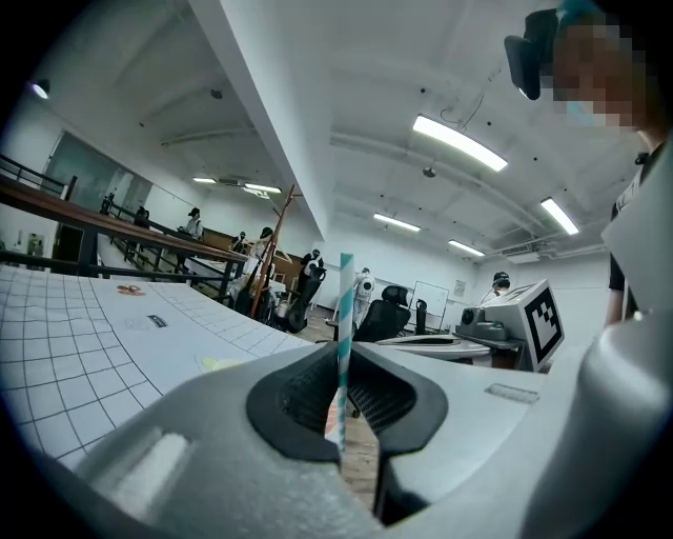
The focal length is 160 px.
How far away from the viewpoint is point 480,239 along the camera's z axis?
3795mm

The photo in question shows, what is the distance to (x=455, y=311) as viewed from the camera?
4539 mm

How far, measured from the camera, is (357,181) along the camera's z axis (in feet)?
11.429

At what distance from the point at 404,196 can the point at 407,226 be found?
74.3 cm

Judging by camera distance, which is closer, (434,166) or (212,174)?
(434,166)

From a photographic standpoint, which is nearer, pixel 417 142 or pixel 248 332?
pixel 248 332

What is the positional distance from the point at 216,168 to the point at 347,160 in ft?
14.331

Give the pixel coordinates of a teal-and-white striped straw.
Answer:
[344,306]

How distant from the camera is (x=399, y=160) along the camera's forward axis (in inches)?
92.54

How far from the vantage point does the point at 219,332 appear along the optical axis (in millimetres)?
468

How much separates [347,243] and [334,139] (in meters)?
2.857

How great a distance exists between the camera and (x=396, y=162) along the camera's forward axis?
257.7 cm

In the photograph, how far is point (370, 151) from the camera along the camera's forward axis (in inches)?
93.60

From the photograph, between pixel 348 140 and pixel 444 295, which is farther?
pixel 444 295

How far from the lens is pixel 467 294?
459.1cm

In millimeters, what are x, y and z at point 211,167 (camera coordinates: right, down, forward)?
(-4103, -3180, 3843)

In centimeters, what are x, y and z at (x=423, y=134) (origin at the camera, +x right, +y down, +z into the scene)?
(130.0, -202.9, 185.3)

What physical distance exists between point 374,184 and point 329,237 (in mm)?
2026
